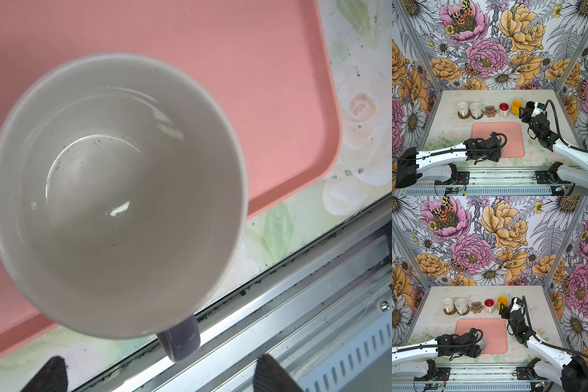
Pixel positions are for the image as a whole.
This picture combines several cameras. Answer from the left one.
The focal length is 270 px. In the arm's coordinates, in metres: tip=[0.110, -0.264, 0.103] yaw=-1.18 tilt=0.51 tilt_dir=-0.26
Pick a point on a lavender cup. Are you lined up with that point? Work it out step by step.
Lavender cup: at (116, 194)
Where the gripper would land: (115, 290)
Offset right in the picture ≈ -0.001 m
Offset up in the picture ≈ 0.059 m
Picture right, in the arm's axes = (cos(yaw), sin(yaw)) = (cos(-1.18), sin(-1.18)) = (0.381, -0.925)
Picture up, in the arm's axes = (-sin(yaw), cos(yaw)) = (0.925, 0.381)
Move = offset right * picture right + offset up * picture up = -0.001 * (0.381, -0.925) + 0.059 * (0.925, 0.381) = (0.054, 0.023) m
Target = tip + move = (0.110, -0.264) + (0.054, 0.023) = (0.164, -0.241) m
Distance to move = sqrt(0.054^2 + 0.023^2) = 0.059 m
Lined up (within 0.02 m)? 0.059 >= 0.02, so no
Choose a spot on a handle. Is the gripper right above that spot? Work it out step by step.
Handle: at (181, 340)
Where the gripper would land: (115, 290)
Offset right in the picture ≈ 0.016 m
Offset up in the picture ≈ 0.000 m
Picture right, in the arm's axes = (cos(yaw), sin(yaw)) = (cos(-1.18), sin(-1.18)) = (0.381, -0.925)
Picture up, in the arm's axes = (-sin(yaw), cos(yaw)) = (0.925, 0.381)
Move = offset right * picture right + offset up * picture up = 0.016 * (0.381, -0.925) + 0.000 * (0.925, 0.381) = (0.006, -0.015) m
Target = tip + move = (0.110, -0.264) + (0.006, -0.015) = (0.116, -0.279) m
Distance to move = sqrt(0.006^2 + (-0.015)^2) = 0.016 m
Lined up (within 0.02 m)? 0.016 < 0.02, so yes
